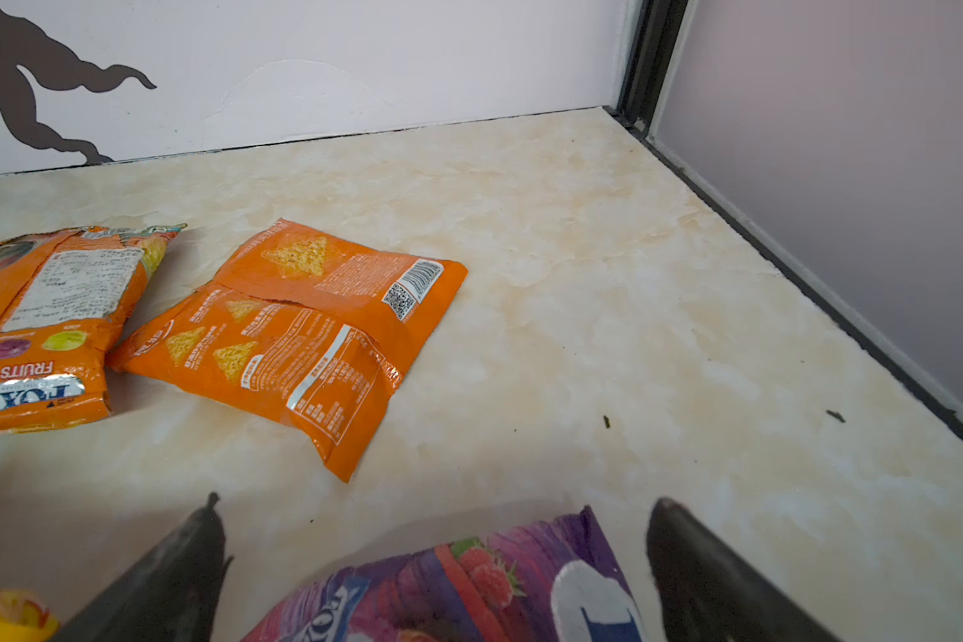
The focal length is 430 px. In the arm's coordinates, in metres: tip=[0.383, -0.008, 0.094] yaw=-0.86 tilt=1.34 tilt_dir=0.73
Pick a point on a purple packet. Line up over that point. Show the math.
Purple packet: pixel (469, 602)
Going straight down, the gripper lands at: (436, 604)
Offset right in the image ≈ 0.010 m
Offset up in the image ≈ 0.001 m
Image right, in the arm's axes = (cos(yaw), sin(yaw)) = (cos(-0.86), sin(-0.86)) = (0.652, -0.758)
Image up, in the arm's axes = (-sin(yaw), cos(yaw)) = (0.758, 0.652)
Move = offset right · image right + offset up · image up = 0.010 · (0.652, -0.758) + 0.001 · (0.758, 0.652) = (0.007, -0.007) m
Target = tip + move = (0.383, -0.008) + (0.007, -0.007) = (0.390, -0.015) m
Length of the move = √(0.007² + (-0.007)²) = 0.010 m
Lined up before the move (within 0.02 m)? 0.010 < 0.02, so yes
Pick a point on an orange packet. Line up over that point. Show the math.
Orange packet: pixel (302, 326)
Going straight down, the gripper lands at: (436, 604)
Offset right in the image ≈ -0.066 m
Offset up in the image ≈ 0.109 m
Image right, in the arm's axes = (cos(yaw), sin(yaw)) = (cos(-0.86), sin(-0.86)) = (0.652, -0.758)
Image up, in the arm's axes = (-sin(yaw), cos(yaw)) = (0.758, 0.652)
Move = offset right · image right + offset up · image up = -0.066 · (0.652, -0.758) + 0.109 · (0.758, 0.652) = (0.040, 0.121) m
Target = tip + move = (0.383, -0.008) + (0.040, 0.121) = (0.423, 0.113) m
Length of the move = √(0.040² + 0.121²) = 0.127 m
Lined up before the move (within 0.02 m)? 0.127 ≥ 0.02, so no
